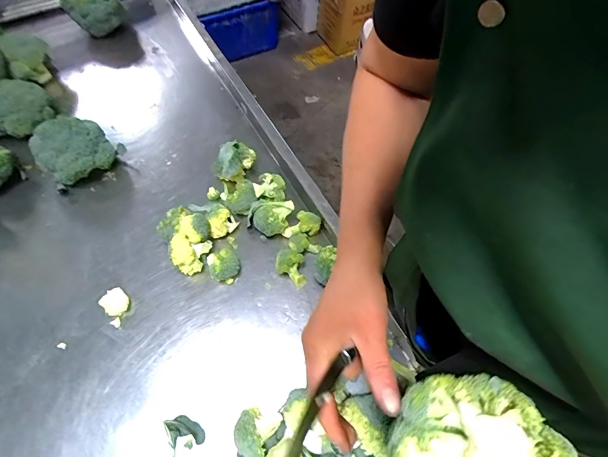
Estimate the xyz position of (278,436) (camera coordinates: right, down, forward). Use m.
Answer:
(-0.032, 0.256, 0.450)

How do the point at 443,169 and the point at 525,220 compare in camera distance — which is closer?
the point at 525,220

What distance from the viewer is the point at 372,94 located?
1.263 feet

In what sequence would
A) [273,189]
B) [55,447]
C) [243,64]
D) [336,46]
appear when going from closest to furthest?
[55,447] < [273,189] < [336,46] < [243,64]

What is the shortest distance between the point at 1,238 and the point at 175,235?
0.995ft

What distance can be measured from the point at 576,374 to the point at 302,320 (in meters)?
0.353

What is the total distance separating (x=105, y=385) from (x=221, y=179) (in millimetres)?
351

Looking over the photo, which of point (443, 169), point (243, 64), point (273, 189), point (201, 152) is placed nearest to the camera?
point (443, 169)

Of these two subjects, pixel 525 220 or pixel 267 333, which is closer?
pixel 525 220

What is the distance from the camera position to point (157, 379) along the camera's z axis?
0.489 metres

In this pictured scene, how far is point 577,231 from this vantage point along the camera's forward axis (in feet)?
0.567

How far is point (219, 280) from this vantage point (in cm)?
53.8

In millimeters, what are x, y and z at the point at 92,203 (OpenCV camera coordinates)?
(-359, -43, 619)

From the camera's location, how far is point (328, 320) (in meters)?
0.299

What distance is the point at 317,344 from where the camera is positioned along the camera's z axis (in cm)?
29.1

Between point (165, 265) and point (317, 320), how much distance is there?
0.348m

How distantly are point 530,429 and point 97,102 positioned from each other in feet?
3.351

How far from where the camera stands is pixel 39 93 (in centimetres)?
67.4

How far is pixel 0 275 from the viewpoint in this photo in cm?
54.8

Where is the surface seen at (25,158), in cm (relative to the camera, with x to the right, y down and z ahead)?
(-50.9, -12.9, 66.9)

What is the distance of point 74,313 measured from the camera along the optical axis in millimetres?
530

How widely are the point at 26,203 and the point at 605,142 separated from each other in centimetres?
76.4

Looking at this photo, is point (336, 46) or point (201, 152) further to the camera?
point (336, 46)
